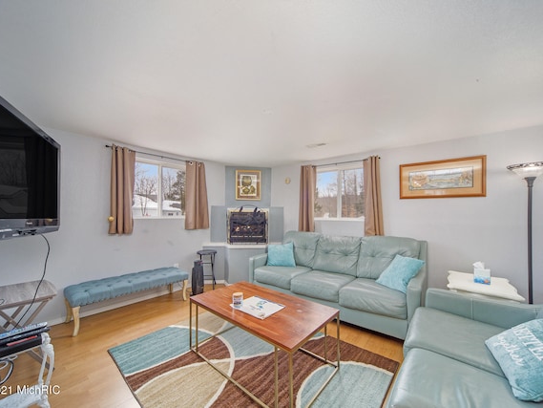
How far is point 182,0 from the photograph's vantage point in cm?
104

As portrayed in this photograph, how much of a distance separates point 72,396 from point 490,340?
2.95 meters

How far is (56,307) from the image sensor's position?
9.26ft

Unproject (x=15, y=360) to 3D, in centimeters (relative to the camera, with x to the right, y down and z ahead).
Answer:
(-232, 143, 215)

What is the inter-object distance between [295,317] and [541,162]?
277 centimetres

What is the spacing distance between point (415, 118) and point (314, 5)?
69.3 inches

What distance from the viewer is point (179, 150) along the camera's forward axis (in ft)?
11.9

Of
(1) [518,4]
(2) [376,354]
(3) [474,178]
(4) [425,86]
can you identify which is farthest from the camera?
(3) [474,178]

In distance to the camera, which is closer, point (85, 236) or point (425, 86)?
point (425, 86)

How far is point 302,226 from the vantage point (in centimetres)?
408

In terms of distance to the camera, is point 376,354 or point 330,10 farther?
point 376,354

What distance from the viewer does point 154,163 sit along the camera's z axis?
150 inches

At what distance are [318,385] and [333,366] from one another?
261 mm

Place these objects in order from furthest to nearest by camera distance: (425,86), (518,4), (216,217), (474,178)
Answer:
(216,217) > (474,178) > (425,86) > (518,4)

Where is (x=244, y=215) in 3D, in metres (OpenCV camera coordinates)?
(-0.49, 0.22, 4.28)

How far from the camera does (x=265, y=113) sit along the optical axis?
7.20 ft

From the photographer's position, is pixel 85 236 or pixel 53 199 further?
pixel 85 236

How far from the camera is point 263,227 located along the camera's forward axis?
432 cm

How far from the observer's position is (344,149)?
3.38 meters

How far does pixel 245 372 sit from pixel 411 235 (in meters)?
2.77

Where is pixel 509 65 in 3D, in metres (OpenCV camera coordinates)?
(1.58, -0.92, 1.37)

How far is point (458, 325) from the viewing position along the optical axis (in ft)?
5.26

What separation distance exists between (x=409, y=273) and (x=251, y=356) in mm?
1873
